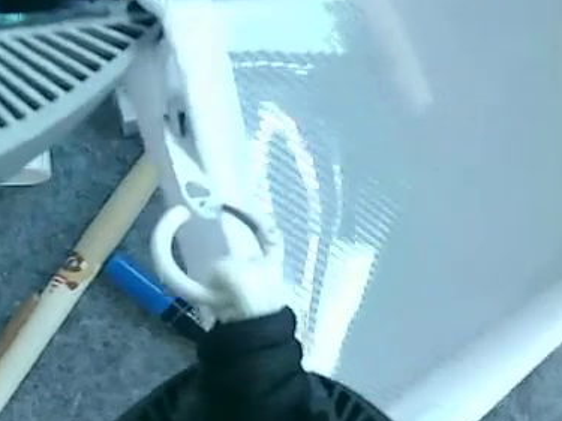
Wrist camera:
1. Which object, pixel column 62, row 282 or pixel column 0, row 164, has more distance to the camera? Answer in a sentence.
Seen from the camera, of pixel column 62, row 282 and pixel column 0, row 164 the further one is pixel column 62, row 282.
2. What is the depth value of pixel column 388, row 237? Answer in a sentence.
The camera sees pixel column 388, row 237 at a depth of 22.8 centimeters.
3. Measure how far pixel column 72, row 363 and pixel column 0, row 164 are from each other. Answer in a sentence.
Between pixel column 72, row 363 and pixel column 0, row 164, the distance is 12.4 centimeters.
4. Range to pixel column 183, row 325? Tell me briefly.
The depth of pixel column 183, row 325 is 22.6 centimeters.
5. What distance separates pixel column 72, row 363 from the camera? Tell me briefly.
Pixel column 72, row 363 sits 22.3 centimeters from the camera.
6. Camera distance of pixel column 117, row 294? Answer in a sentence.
The z-distance from the camera to pixel column 117, row 294 is 23.0 centimeters.
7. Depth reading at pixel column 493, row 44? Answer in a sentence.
From the lens, pixel column 493, row 44 is about 24.7 centimeters away.
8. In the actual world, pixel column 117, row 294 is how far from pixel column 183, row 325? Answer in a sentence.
The distance from pixel column 117, row 294 to pixel column 183, row 325 is 2.5 centimeters.
